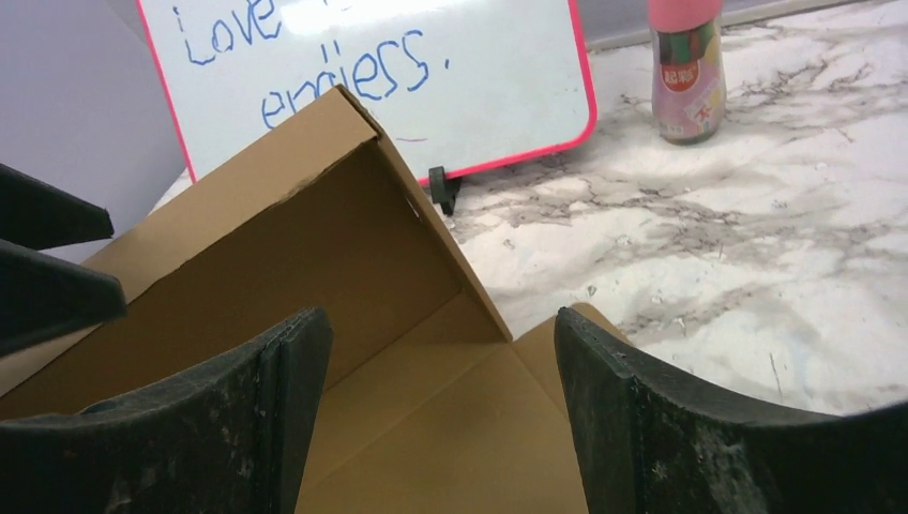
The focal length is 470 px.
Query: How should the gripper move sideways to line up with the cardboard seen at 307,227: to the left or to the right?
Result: left
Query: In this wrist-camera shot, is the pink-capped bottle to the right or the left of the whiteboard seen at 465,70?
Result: right
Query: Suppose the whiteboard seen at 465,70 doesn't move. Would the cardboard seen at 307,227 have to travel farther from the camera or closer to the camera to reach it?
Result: farther
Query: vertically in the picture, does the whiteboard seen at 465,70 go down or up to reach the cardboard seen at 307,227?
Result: down
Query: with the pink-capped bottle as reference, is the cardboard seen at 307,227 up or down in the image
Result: down
